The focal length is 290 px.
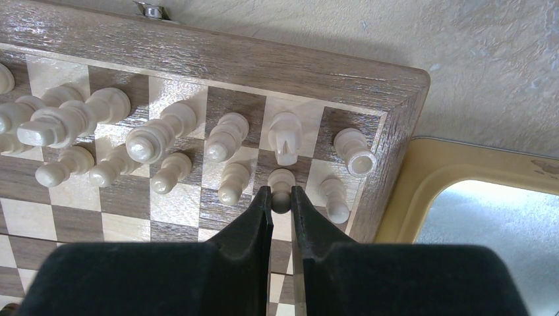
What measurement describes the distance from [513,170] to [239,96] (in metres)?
0.146

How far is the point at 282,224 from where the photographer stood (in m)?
0.180

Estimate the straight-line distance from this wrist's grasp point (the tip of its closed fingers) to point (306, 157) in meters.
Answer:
0.026

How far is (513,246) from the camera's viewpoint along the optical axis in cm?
21.4

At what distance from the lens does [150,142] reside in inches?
4.35

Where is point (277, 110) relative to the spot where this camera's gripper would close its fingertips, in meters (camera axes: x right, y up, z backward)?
(-0.002, 0.043, -0.003)

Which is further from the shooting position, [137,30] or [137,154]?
[137,30]

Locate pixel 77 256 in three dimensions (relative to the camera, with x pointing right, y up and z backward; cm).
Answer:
(-2.4, -1.1, -3.3)

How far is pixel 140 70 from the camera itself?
14.4cm

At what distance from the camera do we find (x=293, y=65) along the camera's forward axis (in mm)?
143

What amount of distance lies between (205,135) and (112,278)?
132 mm

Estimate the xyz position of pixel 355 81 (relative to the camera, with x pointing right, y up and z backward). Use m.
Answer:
(0.036, 0.042, -0.146)

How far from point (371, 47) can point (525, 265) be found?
21.1 cm

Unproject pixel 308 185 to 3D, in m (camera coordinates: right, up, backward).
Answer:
(0.014, -0.013, -0.170)

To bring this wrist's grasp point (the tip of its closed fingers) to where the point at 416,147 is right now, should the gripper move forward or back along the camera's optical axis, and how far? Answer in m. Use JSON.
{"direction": "forward", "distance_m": 0.021}

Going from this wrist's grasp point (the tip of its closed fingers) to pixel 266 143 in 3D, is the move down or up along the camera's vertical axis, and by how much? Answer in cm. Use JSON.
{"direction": "up", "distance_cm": 2.6}

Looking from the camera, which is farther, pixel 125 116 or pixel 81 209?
pixel 81 209

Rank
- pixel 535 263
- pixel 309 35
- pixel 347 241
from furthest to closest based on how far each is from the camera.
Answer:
pixel 535 263, pixel 309 35, pixel 347 241

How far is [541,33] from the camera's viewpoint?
159 mm

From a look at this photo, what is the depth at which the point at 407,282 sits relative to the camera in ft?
0.102

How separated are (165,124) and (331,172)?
0.304 ft

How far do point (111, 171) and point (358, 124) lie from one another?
0.129 metres

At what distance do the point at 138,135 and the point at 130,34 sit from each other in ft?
0.202

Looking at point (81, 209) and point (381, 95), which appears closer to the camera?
point (381, 95)

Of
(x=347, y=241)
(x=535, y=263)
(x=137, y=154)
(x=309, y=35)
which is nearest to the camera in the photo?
(x=347, y=241)

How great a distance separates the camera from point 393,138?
0.158 m

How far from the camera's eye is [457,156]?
15.7 centimetres
